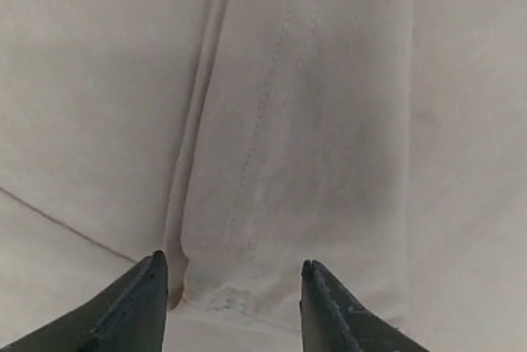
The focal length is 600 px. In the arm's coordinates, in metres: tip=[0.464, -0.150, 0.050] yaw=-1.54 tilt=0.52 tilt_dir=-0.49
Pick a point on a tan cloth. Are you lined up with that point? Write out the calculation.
Tan cloth: at (432, 64)
Spot straight below the gripper: (207, 213)
Gap right in the picture: about 0.068 m
Gap up in the picture: about 0.042 m
Picture right, in the arm's axes = (cos(yaw), sin(yaw)) = (cos(-1.54), sin(-1.54)) = (0.031, -1.000)
Picture up, in the arm's axes = (-sin(yaw), cos(yaw)) = (1.000, 0.031)
Move = gap right * picture right + gap up * picture up = 0.068 * (0.031, -1.000) + 0.042 * (1.000, 0.031) = (0.044, -0.067) m
New position = tip + move = (0.464, -0.150) + (0.044, -0.067) = (0.508, -0.217) m
Length of the move = sqrt(0.044^2 + (-0.067)^2) = 0.080 m
Lined up (within 0.02 m)? 0.080 >= 0.02, so no
